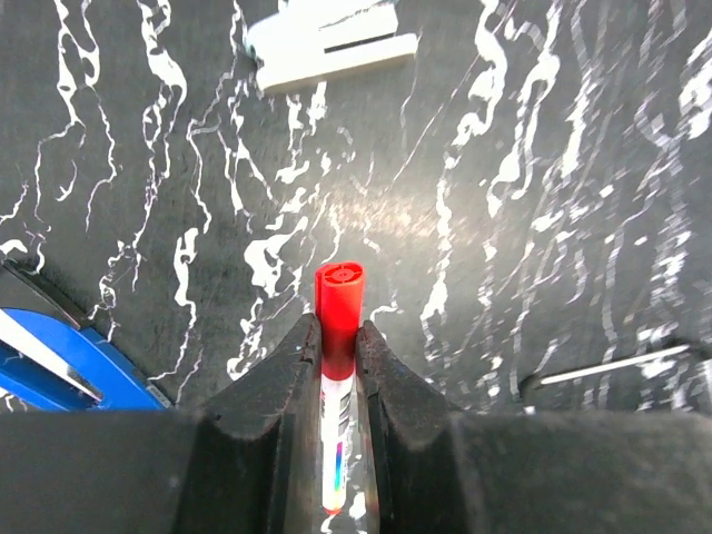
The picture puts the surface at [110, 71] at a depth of 30 centimetres.
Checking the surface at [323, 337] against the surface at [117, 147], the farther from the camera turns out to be the surface at [117, 147].
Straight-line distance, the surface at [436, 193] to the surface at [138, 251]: 21 centimetres.
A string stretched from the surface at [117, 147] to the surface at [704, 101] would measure 43 centimetres.
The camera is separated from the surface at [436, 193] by 34 centimetres.
